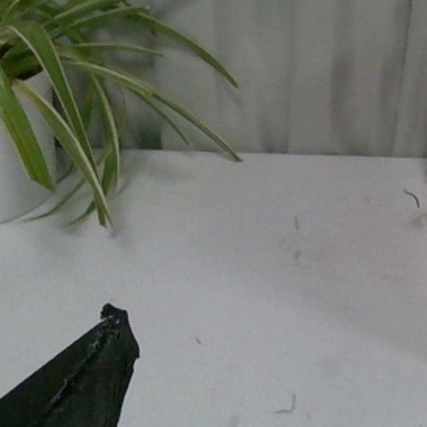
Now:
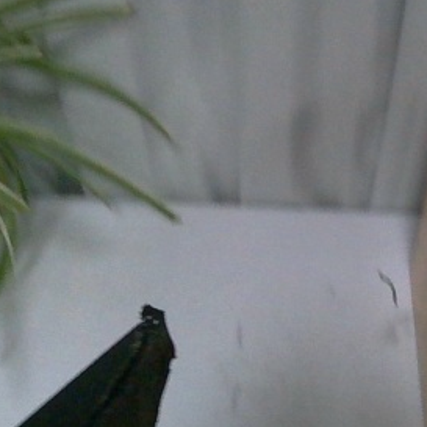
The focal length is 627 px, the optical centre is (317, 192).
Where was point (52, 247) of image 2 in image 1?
[142, 176]
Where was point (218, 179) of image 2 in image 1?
[270, 132]
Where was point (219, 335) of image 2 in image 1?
[280, 224]
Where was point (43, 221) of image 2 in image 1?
[132, 161]
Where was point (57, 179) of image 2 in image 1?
[139, 138]
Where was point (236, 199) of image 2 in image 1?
[284, 149]
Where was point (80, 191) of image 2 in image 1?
[158, 145]
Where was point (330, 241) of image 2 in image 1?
[363, 173]
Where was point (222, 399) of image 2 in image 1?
[287, 258]
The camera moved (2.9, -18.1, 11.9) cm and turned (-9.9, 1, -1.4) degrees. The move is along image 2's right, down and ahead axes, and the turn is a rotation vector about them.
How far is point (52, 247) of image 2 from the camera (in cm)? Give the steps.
Same point in image 1: (142, 176)
Lens distortion: small
Corrected for the turn = (142, 176) rotated by (9.9, -1, 1.4) degrees = (128, 61)
Disparity in y = 61 - 247 = -186 px
Pixels from centre = 61 - 192 = -131 px
Depth = (focal length * move down - pixels from centre * move ahead) / disparity = (627 * (-18.1) - (-131) * 11.9) / (-186) = (-11348.7 - (-1558.9)) / (-186) = -9789.8 / (-186) = 52.6 cm
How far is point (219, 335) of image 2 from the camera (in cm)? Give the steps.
Same point in image 1: (280, 224)
Lens distortion: small
Corrected for the turn = (280, 224) rotated by (9.9, -1, 1.4) degrees = (269, 114)
Disparity in y = 114 - 335 = -221 px
Pixels from centre = 114 - 192 = -78 px
Depth = (focal length * move down - pixels from centre * move ahead) / disparity = (627 * (-18.1) - (-78) * 11.9) / (-221) = (-11348.7 - (-928.2)) / (-221) = -10420.5 / (-221) = 47.2 cm
